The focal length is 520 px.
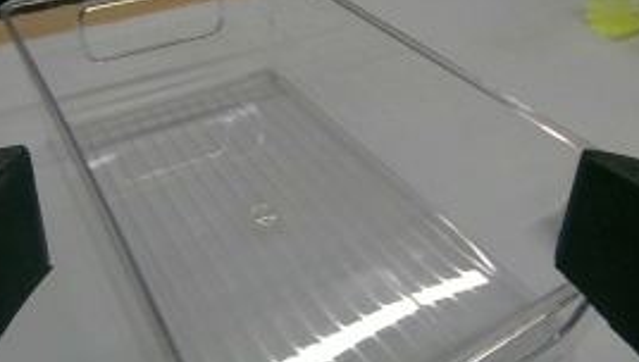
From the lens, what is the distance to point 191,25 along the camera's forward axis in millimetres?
311

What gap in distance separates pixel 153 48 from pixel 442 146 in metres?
0.181

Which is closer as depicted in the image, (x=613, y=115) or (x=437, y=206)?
(x=437, y=206)

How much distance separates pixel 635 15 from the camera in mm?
426

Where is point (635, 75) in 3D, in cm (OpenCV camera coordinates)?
(22.6, -7.6, 39.2)

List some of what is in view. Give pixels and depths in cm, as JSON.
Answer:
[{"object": "tray", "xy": [437, 60], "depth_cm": 22.6}]

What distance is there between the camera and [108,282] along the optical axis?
217 mm

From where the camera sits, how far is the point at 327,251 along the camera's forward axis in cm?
24.1

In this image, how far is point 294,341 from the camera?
0.204 m

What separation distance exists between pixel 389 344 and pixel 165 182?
14.1 centimetres

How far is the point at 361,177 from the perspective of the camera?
0.283 metres

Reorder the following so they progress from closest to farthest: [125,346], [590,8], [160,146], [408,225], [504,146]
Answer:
[125,346]
[408,225]
[160,146]
[504,146]
[590,8]

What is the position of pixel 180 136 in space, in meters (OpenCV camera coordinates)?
(-0.082, -0.026, 0.299)

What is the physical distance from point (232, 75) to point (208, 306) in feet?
0.621

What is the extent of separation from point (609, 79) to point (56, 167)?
1.214ft

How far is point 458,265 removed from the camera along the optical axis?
241mm

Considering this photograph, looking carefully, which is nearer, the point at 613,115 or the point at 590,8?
the point at 613,115

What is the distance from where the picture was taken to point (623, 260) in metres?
0.081
